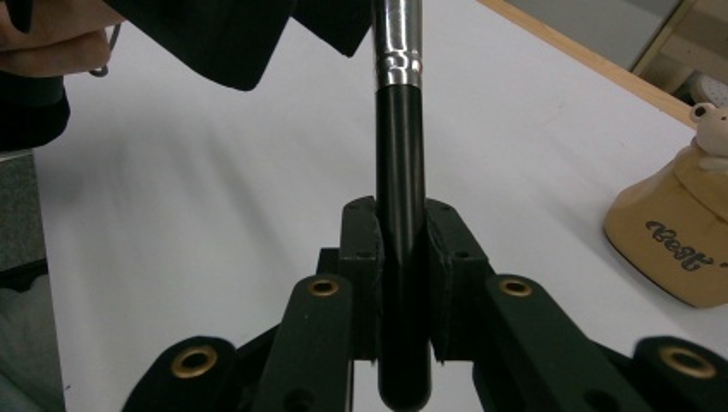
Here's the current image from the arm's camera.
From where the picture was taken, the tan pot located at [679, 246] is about 8.1 inches away.
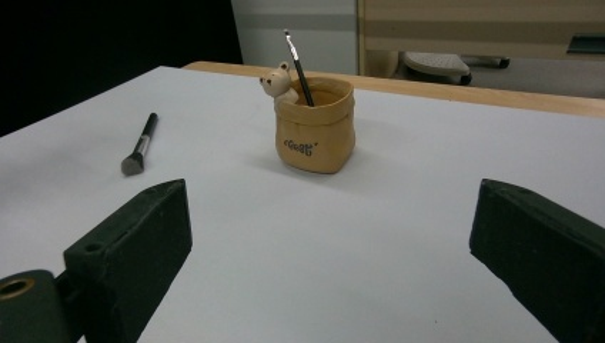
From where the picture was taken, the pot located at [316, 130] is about 11.2 inches away.
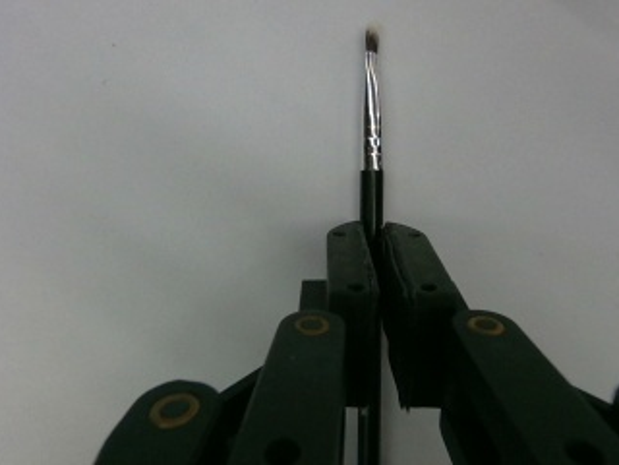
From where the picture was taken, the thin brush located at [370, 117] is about 4.3 inches away.
